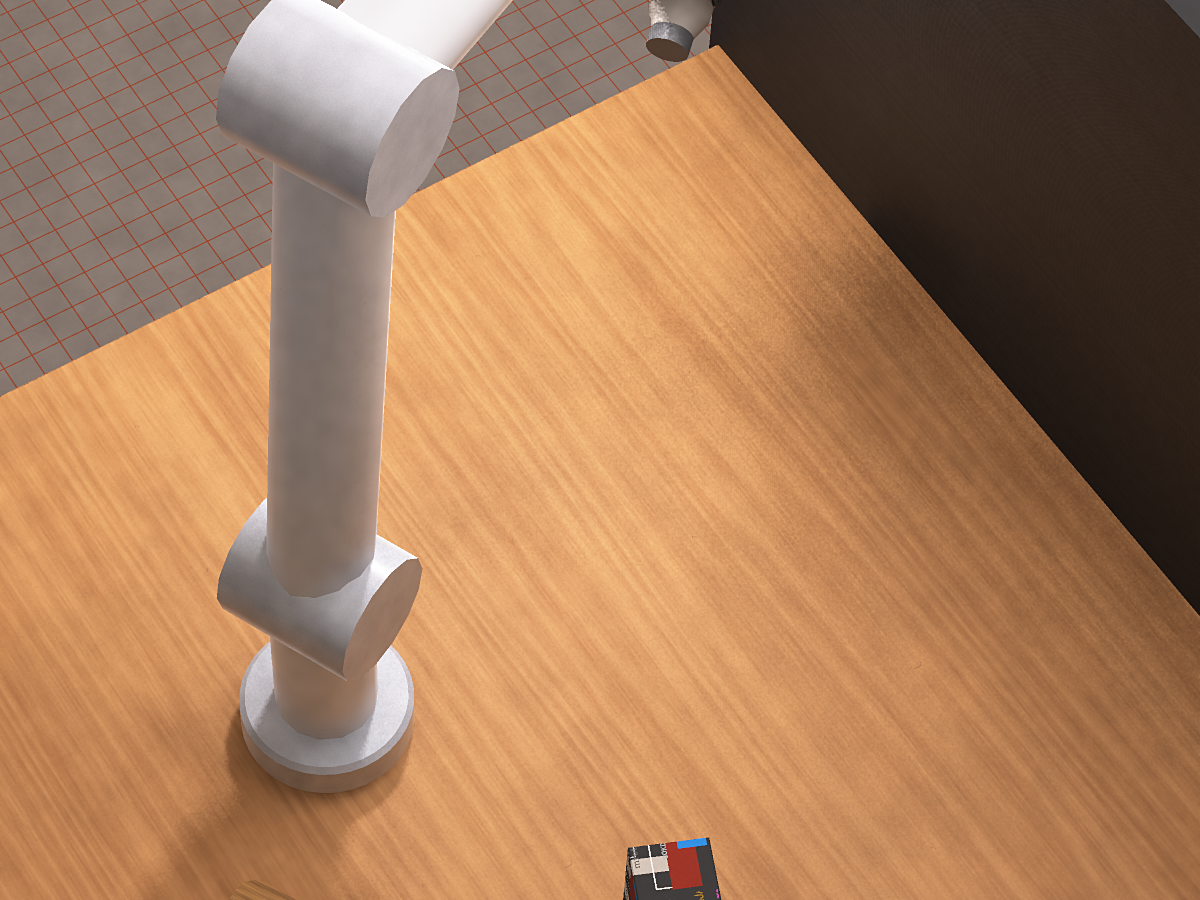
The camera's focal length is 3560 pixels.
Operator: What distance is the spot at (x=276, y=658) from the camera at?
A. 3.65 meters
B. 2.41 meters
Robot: B
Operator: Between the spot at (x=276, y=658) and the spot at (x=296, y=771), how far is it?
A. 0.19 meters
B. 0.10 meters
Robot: B
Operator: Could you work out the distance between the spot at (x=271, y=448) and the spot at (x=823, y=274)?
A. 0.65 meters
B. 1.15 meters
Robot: A
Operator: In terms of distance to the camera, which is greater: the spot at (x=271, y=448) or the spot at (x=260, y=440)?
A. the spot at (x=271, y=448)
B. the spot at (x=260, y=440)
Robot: B
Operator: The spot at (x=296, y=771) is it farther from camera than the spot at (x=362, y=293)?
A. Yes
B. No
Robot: A
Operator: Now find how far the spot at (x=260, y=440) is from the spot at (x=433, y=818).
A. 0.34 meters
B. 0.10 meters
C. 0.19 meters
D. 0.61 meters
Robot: A
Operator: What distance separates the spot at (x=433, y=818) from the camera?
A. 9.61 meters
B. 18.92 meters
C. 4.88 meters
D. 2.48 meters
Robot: D
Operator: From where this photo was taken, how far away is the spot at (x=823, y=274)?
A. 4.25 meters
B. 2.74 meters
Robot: B
